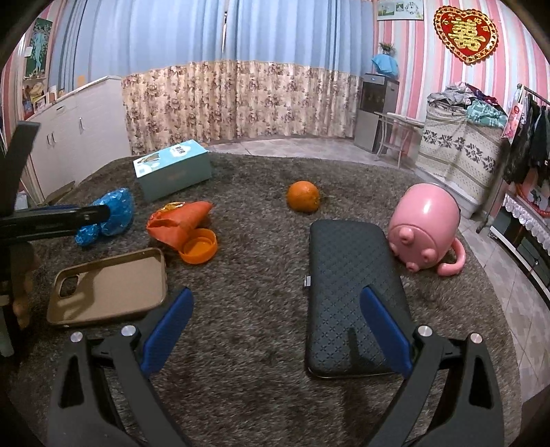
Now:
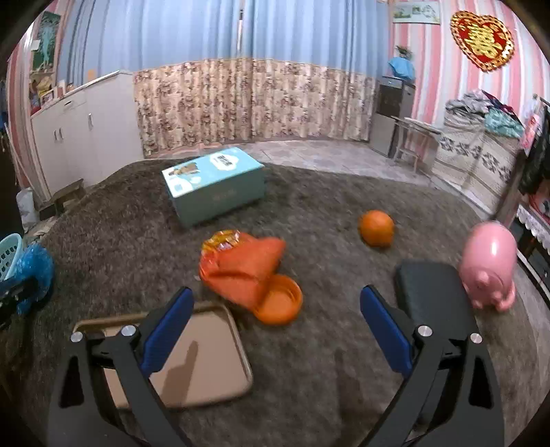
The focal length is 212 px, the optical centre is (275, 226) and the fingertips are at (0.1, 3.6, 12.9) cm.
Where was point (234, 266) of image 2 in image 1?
[166, 218]
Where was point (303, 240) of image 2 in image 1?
[234, 206]
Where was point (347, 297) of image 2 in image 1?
[259, 248]
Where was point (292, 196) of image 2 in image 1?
[234, 176]
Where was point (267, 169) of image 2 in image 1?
[220, 156]
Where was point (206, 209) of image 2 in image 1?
[163, 188]
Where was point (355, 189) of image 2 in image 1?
[294, 168]
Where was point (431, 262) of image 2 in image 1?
[351, 221]
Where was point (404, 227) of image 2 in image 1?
[336, 197]
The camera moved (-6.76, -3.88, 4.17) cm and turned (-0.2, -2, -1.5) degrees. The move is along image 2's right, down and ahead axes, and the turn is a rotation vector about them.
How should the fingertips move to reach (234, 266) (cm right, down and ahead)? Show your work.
In image 1: (166, 218)
Lens distortion: too large to triangulate
Depth by eye: about 14.5 cm
Right of the camera = (x - centre x) * depth / focal length = (234 - 275) * 14.5 / 212 = -2.8 cm
Down from the camera = (y - centre y) * depth / focal length = (266 - 226) * 14.5 / 212 = 2.7 cm
Offset = (right, down, depth) - fingertips = (-2.8, 2.7, 14.5) - (0.1, 3.6, 12.9) = (-2.9, -0.9, 1.6) cm
If I closed now, would that point be between the fingertips? no
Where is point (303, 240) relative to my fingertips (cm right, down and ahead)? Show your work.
In image 1: (234, 206)
Lens distortion: small
Without the rotation = (234, 206) rotated by (0.2, 2, 1.5) degrees = (242, 204)
Disparity in x = 242 - 303 = -61 px
Pixels from centre = 242 - 275 = -33 px
Depth = (focal length * move right - pixels from centre * move ahead) / disparity = (212 * (-6.76) - (-33) * 4.17) / (-61) = (-1433.12 - (-137.61)) / (-61) = -1295.51 / (-61) = 21.2 cm
Right of the camera = (x - centre x) * depth / focal length = (303 - 275) * 21.2 / 212 = 2.8 cm
Down from the camera = (y - centre y) * depth / focal length = (240 - 226) * 21.2 / 212 = 1.4 cm
Offset = (right, down, depth) - fingertips = (2.8, 1.4, 21.2) - (0.1, 3.6, 12.9) = (2.7, -2.2, 8.3) cm
If I closed now, would that point be between the fingertips? no
